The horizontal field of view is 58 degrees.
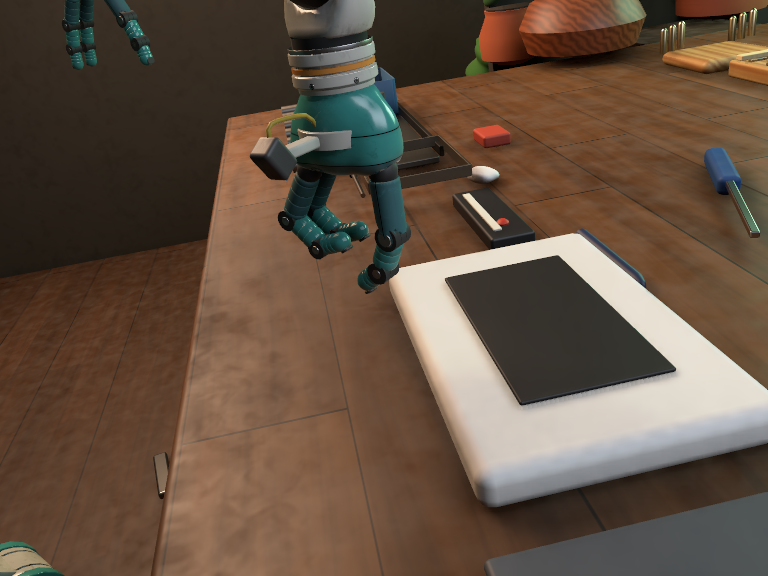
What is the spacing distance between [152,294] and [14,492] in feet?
3.557

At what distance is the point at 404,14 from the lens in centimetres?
290.0

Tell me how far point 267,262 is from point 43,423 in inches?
56.96

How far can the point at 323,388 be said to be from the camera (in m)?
0.610

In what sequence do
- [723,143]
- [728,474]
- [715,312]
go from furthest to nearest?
[723,143] → [715,312] → [728,474]

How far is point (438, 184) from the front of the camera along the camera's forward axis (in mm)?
1066

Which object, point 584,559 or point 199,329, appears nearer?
point 584,559

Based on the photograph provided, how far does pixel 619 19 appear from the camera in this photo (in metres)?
1.659

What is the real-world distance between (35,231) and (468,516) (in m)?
3.045

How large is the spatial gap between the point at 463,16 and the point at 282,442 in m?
2.750

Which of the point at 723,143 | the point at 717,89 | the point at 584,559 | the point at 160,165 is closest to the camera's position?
the point at 584,559

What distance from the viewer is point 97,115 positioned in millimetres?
2864

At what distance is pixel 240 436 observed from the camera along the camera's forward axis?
1.853 ft

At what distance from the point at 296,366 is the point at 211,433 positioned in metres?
0.108

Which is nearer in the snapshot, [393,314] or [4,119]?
[393,314]

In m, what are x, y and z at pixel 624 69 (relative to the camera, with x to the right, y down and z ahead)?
(0.569, -0.517, 1.627)

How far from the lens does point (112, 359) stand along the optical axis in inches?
89.36

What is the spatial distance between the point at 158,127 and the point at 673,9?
2028 millimetres

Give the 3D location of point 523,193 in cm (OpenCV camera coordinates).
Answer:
(19.9, -13.5, 97.8)

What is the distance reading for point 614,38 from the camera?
1.679 metres

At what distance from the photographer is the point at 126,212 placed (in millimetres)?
3054

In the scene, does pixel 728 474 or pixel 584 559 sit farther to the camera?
pixel 728 474

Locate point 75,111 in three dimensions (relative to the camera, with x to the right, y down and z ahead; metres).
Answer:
(-1.276, -0.730, 2.843)
